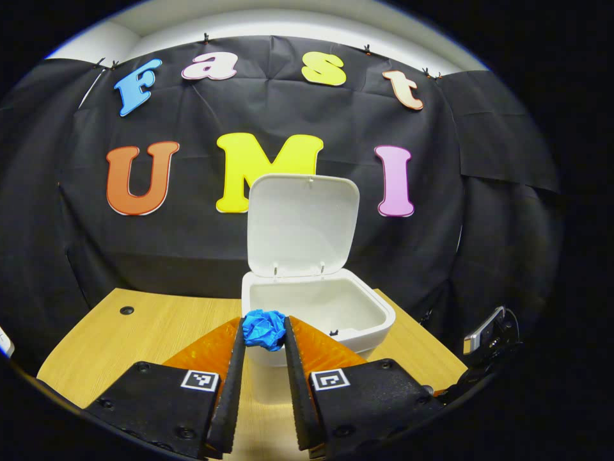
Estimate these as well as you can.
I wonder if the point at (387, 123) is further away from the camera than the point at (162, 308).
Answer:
Yes
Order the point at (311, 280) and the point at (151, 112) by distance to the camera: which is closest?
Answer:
The point at (311, 280)
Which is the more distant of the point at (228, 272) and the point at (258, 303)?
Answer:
The point at (228, 272)
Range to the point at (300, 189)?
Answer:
279 mm
